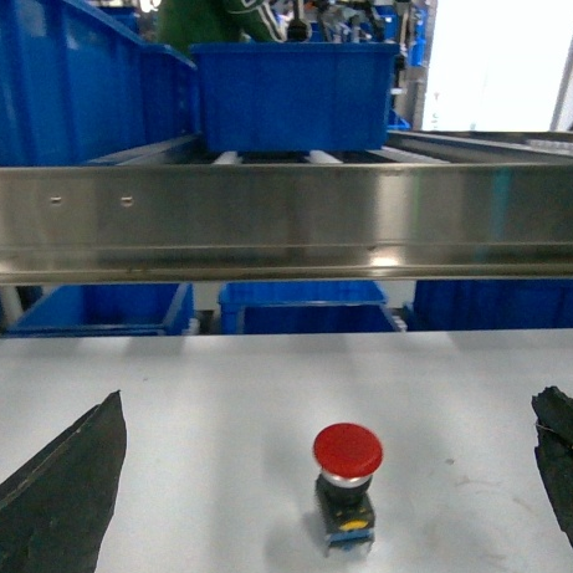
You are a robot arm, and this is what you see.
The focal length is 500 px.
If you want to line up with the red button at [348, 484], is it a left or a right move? right
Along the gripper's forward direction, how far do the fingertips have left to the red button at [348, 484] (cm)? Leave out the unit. 10.7
